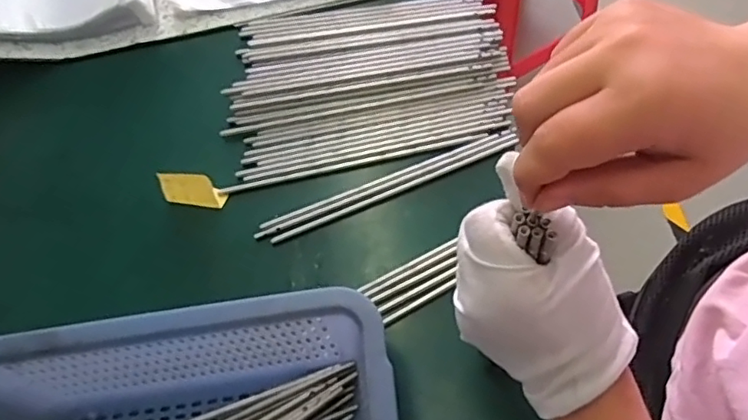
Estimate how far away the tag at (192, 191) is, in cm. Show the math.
Edge pixels: (159, 187), (228, 195)
Real size: about 6.2 cm
Size in the image = sqrt((228 - 159)^2 + (195 - 187)^2) = 69 px
Focal length: about 600 px
Depth = focal length * real size / size in the image = 600 * 6.2 / 69 = 53.9 cm
